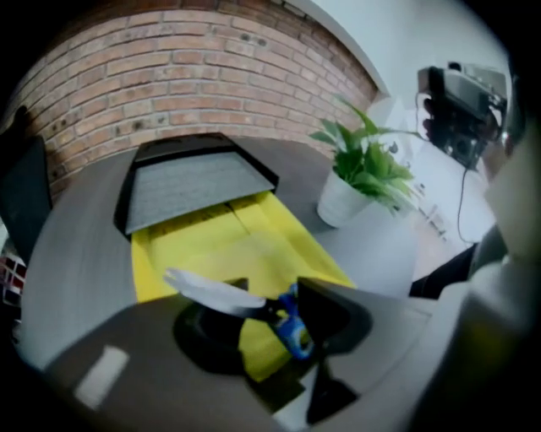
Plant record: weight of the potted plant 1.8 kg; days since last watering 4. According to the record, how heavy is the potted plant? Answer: 1.8 kg
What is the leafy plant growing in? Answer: The leafy plant is in a white pot.
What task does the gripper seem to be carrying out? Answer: Putting an object into or taking it out of a drawer
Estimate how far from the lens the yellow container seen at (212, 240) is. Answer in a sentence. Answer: The scene depth at the yellow container seen at (212, 240) is 16.1 centimeters.
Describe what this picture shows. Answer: A gripper holds a blue and white object over an open yellow box or drawer with a dark top, on a grey table with a potted plant and a brick wall behind.
